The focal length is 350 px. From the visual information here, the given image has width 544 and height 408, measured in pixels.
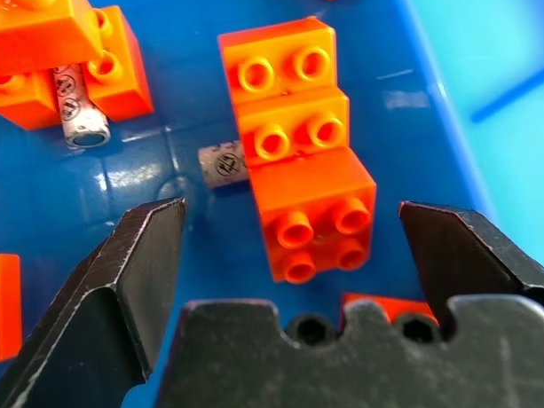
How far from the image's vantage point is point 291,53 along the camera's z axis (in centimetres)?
9.5

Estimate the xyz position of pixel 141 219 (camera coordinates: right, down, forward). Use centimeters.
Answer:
(-2.9, 0.3, 7.8)

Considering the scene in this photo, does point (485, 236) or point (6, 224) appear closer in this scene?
point (485, 236)

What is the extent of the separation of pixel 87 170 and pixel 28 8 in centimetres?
5.7

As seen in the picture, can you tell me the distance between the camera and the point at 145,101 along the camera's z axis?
0.12 metres

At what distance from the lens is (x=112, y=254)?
0.220 ft

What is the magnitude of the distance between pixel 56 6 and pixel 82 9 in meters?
0.01

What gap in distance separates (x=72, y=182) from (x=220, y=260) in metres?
0.06

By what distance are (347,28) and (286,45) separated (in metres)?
0.05

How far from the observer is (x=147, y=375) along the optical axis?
0.07 m

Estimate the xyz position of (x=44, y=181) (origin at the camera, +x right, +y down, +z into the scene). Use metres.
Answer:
(-0.085, -0.008, 0.129)

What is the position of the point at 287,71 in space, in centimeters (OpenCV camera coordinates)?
(0.4, -3.7, 9.8)

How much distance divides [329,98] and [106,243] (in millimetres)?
68

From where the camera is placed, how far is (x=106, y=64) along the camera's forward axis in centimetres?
11.3

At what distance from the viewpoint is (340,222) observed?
0.10 metres

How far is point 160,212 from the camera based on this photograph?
3.34 inches

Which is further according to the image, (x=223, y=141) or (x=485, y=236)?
(x=223, y=141)

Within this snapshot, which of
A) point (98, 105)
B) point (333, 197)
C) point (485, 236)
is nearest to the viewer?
point (485, 236)

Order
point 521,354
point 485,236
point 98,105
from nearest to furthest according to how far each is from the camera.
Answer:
point 521,354 < point 485,236 < point 98,105

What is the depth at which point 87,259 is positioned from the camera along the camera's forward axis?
6.7cm

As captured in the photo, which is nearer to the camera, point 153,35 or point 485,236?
point 485,236

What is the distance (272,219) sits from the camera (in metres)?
0.10

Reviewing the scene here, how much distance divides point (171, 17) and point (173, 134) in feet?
0.16
